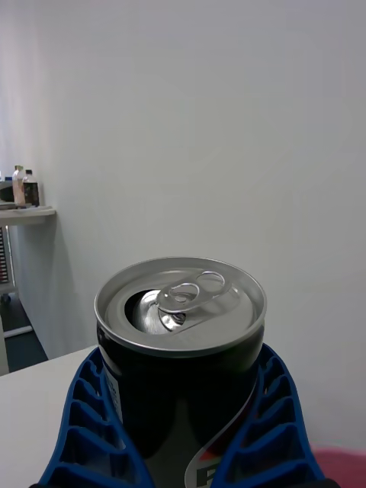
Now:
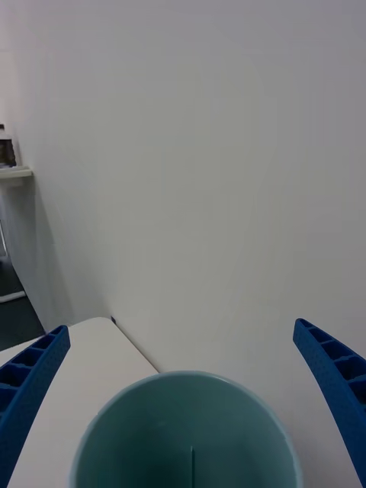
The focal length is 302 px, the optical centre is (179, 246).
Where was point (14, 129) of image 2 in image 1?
[40, 173]
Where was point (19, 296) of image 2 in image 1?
[25, 331]
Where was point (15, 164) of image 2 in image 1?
[39, 204]
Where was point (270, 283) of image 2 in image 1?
[267, 293]
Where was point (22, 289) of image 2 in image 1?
[29, 324]
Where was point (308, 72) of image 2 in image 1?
[287, 144]
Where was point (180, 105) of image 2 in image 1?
[196, 161]
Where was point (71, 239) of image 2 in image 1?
[90, 270]
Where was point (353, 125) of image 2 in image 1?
[317, 178]
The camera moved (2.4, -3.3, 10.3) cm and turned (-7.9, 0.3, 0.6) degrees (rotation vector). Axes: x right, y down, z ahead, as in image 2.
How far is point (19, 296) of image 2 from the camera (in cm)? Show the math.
In image 1: (25, 331)
Lens distortion: small
Without the rotation = (25, 331) rotated by (7.9, -0.3, -0.6) degrees = (28, 289)
Disparity in x = 28 - 19 = 9 px, too small to triangulate
Depth ≈ 245.5 cm
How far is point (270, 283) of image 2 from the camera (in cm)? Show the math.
In image 1: (267, 293)
Lens distortion: small
Without the rotation = (267, 293) rotated by (7.9, -0.3, -0.6) degrees = (265, 250)
Disparity in y = 250 - 283 = -33 px
Pixels from centre = 250 - 246 = 4 px
Depth = (focal length * move down - pixels from centre * move ahead) / disparity = (302 * (-3.3) - 4 * 10.3) / (-33) = (-996.6 - 41.2) / (-33) = -1037.8 / (-33) = 31.4 cm
